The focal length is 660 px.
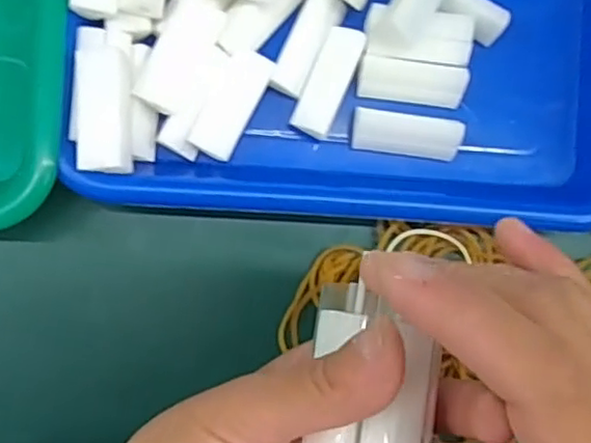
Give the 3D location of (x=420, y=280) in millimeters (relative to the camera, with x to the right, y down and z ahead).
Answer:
(28, 13, 145)

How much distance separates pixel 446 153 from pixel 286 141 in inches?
2.74

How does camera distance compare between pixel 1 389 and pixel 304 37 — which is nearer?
pixel 304 37

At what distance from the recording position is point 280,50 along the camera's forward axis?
27.8 centimetres

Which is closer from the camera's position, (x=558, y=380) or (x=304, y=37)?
(x=558, y=380)

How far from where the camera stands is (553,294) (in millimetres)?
166

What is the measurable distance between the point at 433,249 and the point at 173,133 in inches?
4.78

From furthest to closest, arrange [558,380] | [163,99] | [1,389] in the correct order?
[1,389], [163,99], [558,380]

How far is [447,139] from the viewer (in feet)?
0.927

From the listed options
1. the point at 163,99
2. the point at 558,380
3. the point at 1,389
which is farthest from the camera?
the point at 1,389

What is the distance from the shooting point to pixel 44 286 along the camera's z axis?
60.5cm

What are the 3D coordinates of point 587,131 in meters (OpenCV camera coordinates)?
(0.131, -0.041, 0.294)

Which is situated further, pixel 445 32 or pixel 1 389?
pixel 1 389

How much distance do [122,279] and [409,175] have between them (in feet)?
1.312

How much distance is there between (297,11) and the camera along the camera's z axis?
0.282 meters

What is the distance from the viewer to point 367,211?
0.299 m

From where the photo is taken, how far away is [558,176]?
297 mm

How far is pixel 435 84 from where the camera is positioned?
28.4 cm

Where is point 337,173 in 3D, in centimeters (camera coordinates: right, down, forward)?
(1.9, -2.1, 29.3)

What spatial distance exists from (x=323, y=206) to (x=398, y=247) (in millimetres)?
38

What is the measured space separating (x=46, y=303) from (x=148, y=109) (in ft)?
1.304

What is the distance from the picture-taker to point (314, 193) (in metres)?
0.295
